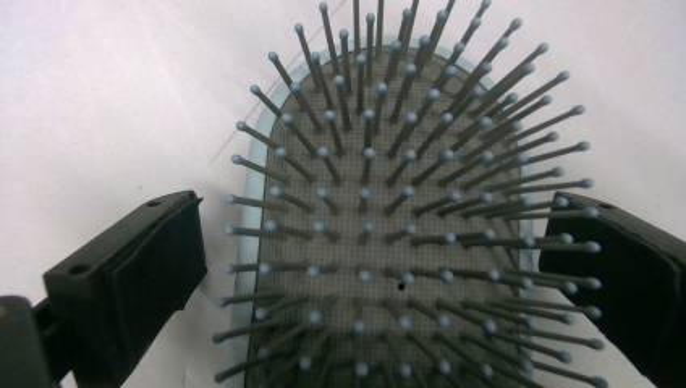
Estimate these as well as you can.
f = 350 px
- So how far away from us is the light-blue hairbrush at column 381, row 201 in this picture?
- 7.9 cm
- For this image, determine the depth of the spot at column 177, row 125.
- 10.0 cm
- The spot at column 474, row 217 — depth?
- 8.0 cm
- what depth is the spot at column 31, row 246 at
- 9.4 cm
- Please report the distance between the lens and the spot at column 547, row 71.
- 10.8 cm
- Depth to the spot at column 219, row 230, please.
- 9.8 cm
